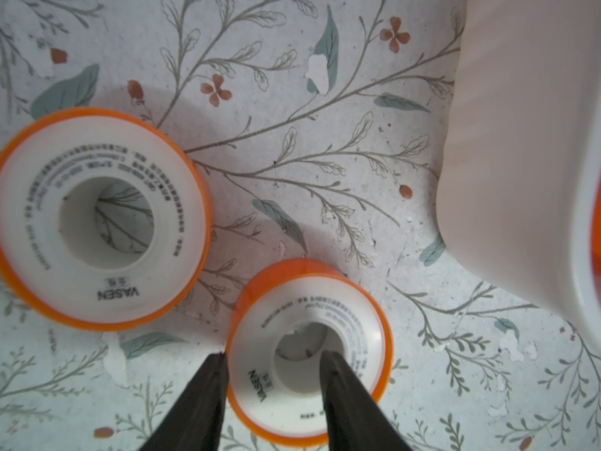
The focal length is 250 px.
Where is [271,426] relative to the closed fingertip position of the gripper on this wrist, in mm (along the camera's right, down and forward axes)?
(-4, 23, 3)

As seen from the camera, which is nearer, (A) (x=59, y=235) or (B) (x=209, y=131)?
(A) (x=59, y=235)

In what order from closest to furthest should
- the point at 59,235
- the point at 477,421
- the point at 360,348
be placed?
the point at 59,235 < the point at 360,348 < the point at 477,421

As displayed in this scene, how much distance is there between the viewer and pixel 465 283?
0.143 meters

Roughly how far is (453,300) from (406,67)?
114 mm

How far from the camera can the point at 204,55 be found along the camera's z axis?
0.337 feet

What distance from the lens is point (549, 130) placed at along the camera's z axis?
0.073 metres

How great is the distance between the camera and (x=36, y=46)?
8.9cm

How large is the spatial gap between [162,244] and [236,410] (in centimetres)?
6.4

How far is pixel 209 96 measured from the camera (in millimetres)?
105

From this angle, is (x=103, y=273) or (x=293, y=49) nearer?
(x=103, y=273)

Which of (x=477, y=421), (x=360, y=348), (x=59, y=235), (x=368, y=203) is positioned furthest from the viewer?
(x=477, y=421)

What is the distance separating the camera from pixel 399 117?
0.411 ft

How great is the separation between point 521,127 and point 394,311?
0.297 feet

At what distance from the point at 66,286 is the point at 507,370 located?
0.724ft

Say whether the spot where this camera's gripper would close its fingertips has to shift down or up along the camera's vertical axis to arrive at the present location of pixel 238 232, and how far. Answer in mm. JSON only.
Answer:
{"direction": "up", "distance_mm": 47}

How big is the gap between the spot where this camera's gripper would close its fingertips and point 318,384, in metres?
0.021

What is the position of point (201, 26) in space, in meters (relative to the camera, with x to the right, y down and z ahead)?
(-0.041, -0.078, 0.101)

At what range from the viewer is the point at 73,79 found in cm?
9.3

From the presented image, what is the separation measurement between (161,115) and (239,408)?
114 millimetres

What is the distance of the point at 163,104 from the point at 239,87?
3.2 cm

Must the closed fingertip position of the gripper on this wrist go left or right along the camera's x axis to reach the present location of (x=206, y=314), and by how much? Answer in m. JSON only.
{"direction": "left", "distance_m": 0.036}

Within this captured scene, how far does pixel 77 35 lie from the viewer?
0.091 m

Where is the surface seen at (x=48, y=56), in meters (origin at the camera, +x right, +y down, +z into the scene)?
(-0.098, -0.062, 0.090)

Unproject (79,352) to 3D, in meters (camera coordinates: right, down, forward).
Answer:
(-0.098, 0.053, 0.104)

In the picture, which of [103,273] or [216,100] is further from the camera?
[216,100]

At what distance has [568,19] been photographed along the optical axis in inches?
2.82
